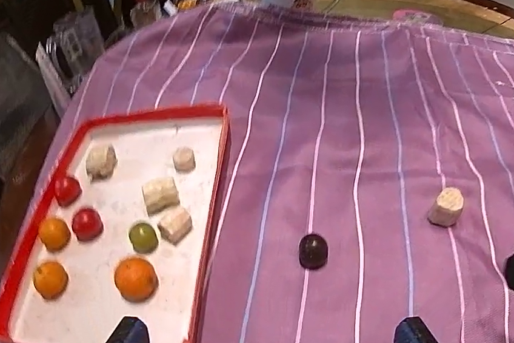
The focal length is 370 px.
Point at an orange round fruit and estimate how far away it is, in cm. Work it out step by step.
Position in the image: (134, 276)
Opposite edges: (123, 259), (149, 298)
Span in pixels = sqrt((149 - 123)^2 + (298 - 259)^2) = 47 px
True span ≈ 3.9 cm
Depth = focal length * true span / span in pixels = 370 * 3.9 / 47 = 30.7 cm
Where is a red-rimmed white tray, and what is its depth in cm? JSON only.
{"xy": [73, 325], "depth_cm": 29.1}
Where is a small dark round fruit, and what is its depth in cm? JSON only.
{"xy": [312, 251], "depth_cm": 29.7}
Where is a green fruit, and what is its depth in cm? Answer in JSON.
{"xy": [144, 240], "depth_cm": 32.1}
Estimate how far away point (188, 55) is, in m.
0.515
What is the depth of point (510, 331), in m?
0.246
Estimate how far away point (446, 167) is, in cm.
35.8
